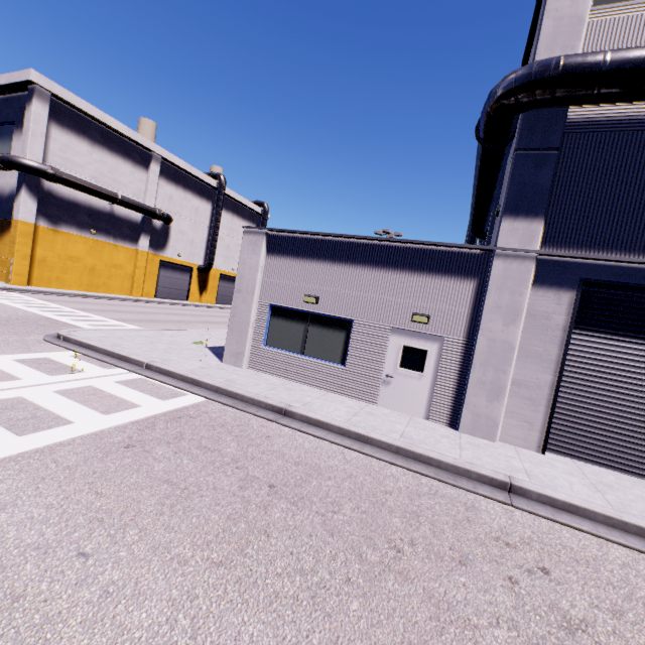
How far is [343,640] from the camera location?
9.69 feet

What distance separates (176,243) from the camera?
38250 millimetres

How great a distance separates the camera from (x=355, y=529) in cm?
447

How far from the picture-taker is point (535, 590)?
13.0 feet

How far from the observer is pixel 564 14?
785 centimetres

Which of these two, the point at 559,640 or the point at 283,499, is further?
the point at 283,499

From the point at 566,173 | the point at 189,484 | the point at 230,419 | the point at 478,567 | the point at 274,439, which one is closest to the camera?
the point at 478,567

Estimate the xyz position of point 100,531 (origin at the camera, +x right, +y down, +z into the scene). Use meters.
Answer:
(-2.54, 2.39, 3.68)

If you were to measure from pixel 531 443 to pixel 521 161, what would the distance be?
7.14m

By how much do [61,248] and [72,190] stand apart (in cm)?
498

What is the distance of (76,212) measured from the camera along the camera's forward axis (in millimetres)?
28141

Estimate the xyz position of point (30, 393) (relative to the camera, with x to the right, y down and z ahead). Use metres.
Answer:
(-6.29, 1.53, 6.95)

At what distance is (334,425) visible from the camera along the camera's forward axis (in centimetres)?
755

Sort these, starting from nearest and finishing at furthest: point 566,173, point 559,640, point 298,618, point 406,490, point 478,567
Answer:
point 298,618 → point 559,640 → point 478,567 → point 406,490 → point 566,173

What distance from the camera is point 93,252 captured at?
30.0m

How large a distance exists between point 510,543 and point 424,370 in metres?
4.84

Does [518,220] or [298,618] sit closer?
[298,618]

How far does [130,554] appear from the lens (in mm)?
3449

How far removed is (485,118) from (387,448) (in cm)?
899

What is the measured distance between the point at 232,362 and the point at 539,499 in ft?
30.5

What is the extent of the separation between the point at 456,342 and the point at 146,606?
26.9 ft

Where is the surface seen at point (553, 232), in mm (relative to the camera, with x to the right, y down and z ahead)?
(5771, -2251, 8047)

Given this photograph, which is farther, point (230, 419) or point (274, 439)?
point (230, 419)
